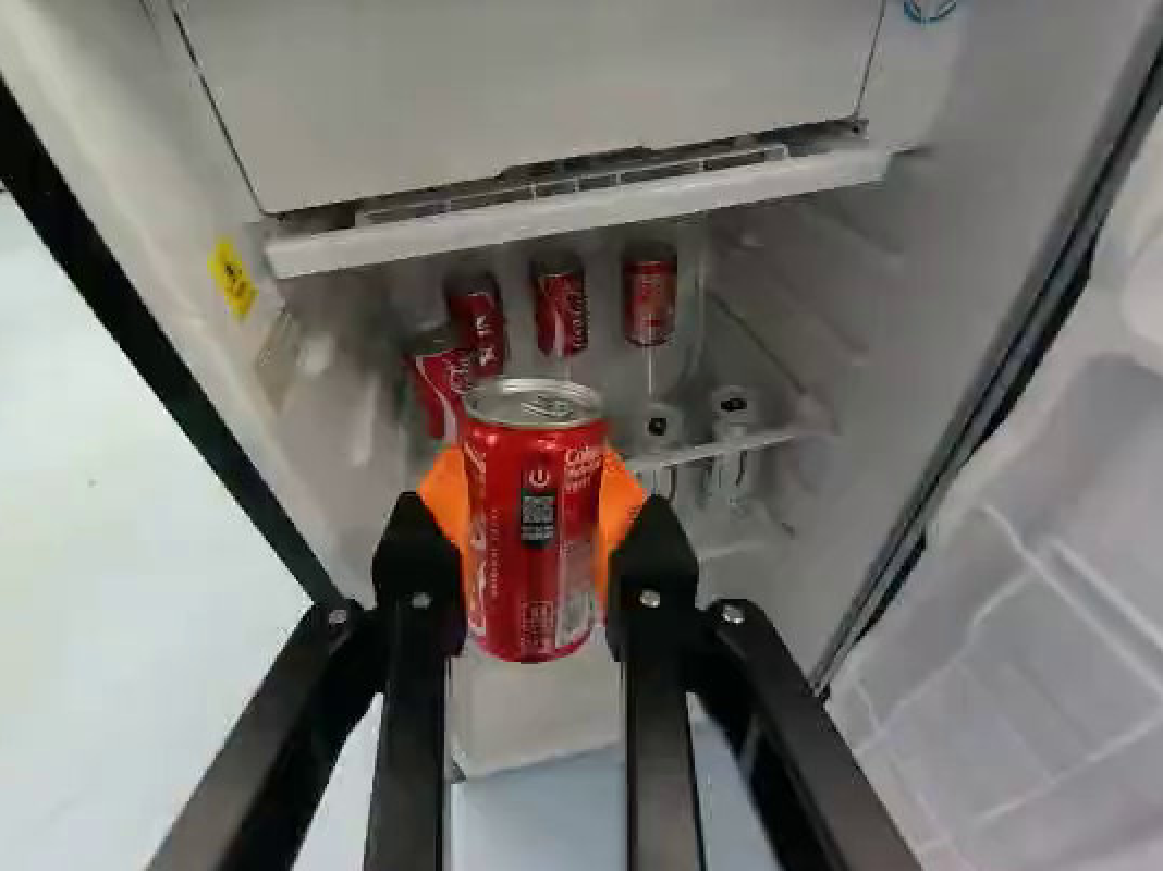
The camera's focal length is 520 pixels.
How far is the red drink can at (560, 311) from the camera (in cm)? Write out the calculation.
Physical size ≈ 11.0 cm
Edge pixels: (556, 251), (564, 355)
Size in pixels = √((564 − 556)² + (355 − 251)²) = 104 px
Distance from the camera = focal length × physical size ÷ size in pixels = 520 × 11.0 ÷ 104 = 55.0 cm
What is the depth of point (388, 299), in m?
0.559
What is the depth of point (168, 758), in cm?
62.3
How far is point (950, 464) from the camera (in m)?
0.362
